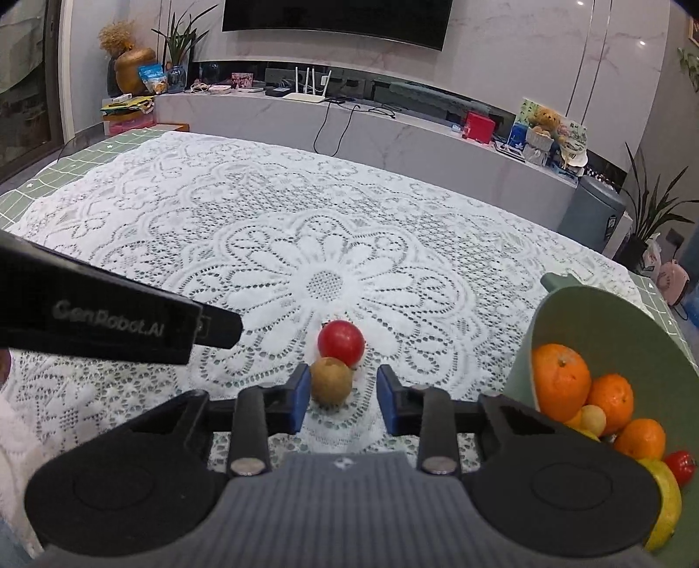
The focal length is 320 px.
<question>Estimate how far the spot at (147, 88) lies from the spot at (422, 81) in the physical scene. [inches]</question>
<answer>66.7 in</answer>
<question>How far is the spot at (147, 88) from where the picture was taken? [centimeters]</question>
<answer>151.8 cm</answer>
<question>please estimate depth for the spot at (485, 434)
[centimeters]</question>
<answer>7.3 cm</answer>
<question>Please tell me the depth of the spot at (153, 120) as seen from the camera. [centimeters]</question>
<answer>161.9 cm</answer>
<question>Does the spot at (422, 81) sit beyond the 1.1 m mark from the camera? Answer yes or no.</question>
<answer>yes</answer>
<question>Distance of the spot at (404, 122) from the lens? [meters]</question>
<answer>1.338 m</answer>
